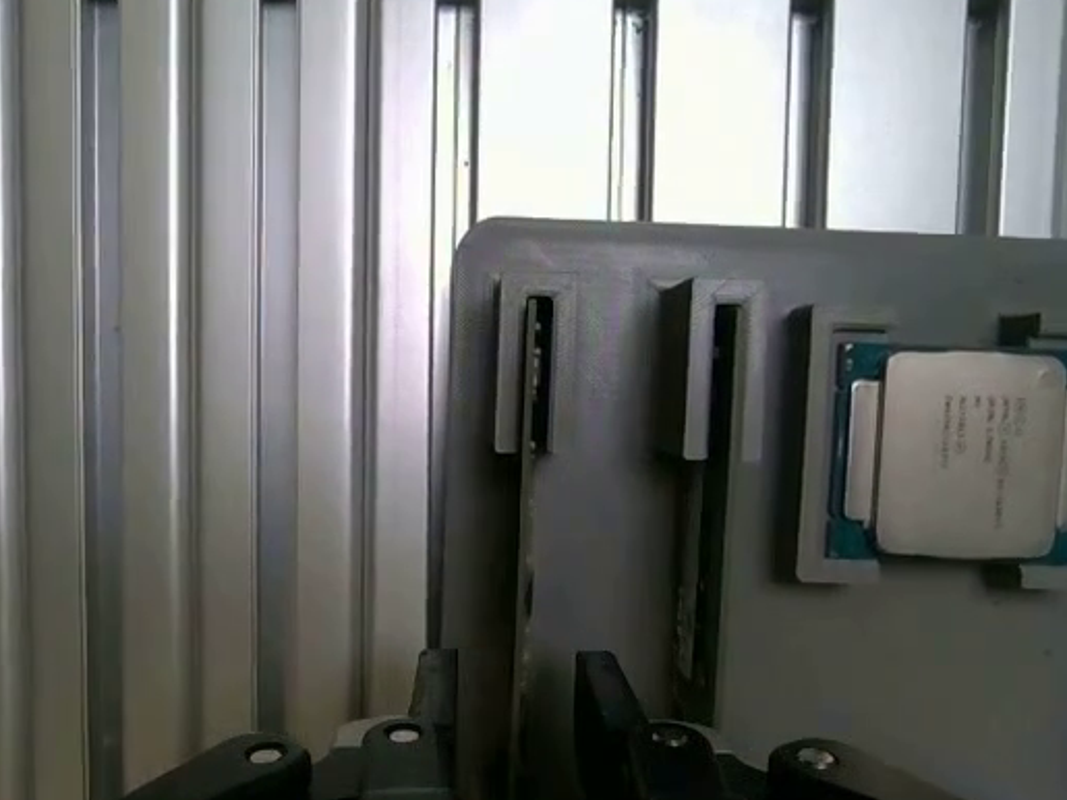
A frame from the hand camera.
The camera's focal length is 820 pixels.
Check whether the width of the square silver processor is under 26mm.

no

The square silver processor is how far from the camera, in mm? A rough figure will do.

163

